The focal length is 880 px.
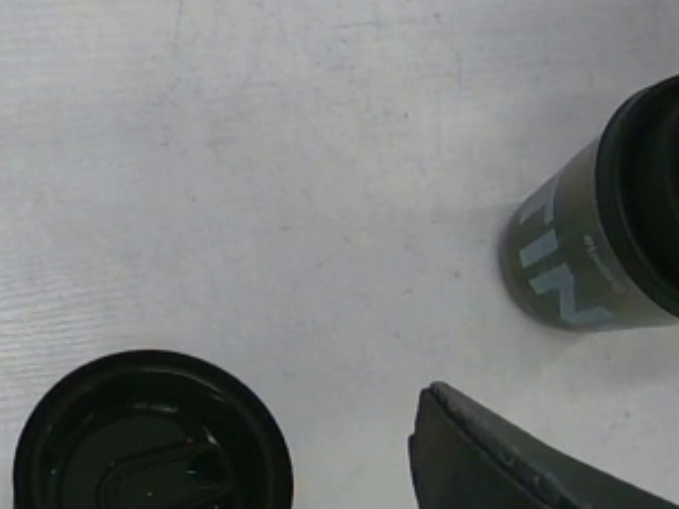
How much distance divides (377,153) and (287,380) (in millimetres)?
109

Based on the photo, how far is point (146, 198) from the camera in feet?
1.17

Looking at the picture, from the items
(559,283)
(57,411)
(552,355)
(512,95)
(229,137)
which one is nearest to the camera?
(57,411)

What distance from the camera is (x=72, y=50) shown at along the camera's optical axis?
0.36 metres

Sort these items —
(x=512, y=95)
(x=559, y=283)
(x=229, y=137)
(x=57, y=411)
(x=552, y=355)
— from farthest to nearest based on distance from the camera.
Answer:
(x=512, y=95) > (x=552, y=355) > (x=229, y=137) > (x=559, y=283) > (x=57, y=411)

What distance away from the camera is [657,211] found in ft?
0.97

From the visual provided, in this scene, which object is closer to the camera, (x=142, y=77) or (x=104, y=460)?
(x=104, y=460)

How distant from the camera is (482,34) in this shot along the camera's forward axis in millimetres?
430

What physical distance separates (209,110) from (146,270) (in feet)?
0.25

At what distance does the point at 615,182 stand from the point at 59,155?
8.16 inches

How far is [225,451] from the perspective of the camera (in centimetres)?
29.4

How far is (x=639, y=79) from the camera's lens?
0.45 m

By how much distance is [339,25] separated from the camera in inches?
15.97

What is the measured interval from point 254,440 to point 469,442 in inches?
7.17

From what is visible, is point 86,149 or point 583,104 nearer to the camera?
point 86,149

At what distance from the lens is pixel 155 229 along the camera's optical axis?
354 mm

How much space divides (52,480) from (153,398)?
0.04 metres

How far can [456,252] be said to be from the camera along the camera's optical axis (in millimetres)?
397

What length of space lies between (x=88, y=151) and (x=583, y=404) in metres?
0.24

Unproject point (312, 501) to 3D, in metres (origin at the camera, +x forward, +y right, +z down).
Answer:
(0.349, -0.011, 0.098)

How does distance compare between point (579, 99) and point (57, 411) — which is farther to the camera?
point (579, 99)

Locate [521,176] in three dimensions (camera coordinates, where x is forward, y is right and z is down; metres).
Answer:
(0.417, 0.080, -0.035)

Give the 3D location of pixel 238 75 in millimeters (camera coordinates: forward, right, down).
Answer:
(383, -44, -77)
